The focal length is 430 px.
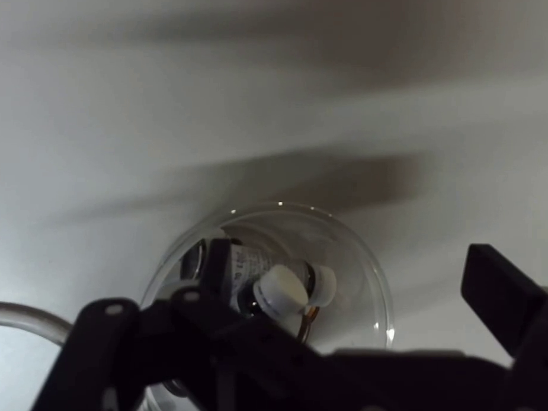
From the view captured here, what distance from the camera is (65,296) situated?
21.9cm

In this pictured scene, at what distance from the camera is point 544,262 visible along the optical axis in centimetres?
34.4

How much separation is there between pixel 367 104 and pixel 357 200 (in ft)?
0.20

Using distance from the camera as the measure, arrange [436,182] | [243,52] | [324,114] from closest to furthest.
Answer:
[243,52], [324,114], [436,182]

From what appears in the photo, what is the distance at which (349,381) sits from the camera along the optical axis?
7.6 cm

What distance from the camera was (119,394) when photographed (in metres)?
0.09

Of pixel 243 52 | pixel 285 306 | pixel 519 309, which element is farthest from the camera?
pixel 243 52

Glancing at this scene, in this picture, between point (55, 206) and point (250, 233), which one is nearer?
point (55, 206)

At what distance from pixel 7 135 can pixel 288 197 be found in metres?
0.15

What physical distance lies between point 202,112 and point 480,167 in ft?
0.67

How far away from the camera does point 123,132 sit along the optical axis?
22.7 centimetres

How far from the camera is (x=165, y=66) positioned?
0.23 metres

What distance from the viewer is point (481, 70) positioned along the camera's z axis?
31.3 centimetres

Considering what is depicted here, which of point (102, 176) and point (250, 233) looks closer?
point (102, 176)

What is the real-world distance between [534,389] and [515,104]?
303 millimetres

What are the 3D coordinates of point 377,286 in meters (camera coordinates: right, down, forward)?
(0.069, 0.054, 0.288)

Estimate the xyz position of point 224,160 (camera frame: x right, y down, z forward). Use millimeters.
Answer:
(-28, -25, 246)

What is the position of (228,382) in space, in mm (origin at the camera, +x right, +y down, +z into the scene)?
(-10, 40, 96)

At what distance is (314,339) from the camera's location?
0.27m

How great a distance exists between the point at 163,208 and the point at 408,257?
0.17 meters

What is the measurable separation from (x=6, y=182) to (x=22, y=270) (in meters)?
0.04

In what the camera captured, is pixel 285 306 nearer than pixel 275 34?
Yes

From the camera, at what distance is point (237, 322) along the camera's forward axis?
9.8 cm
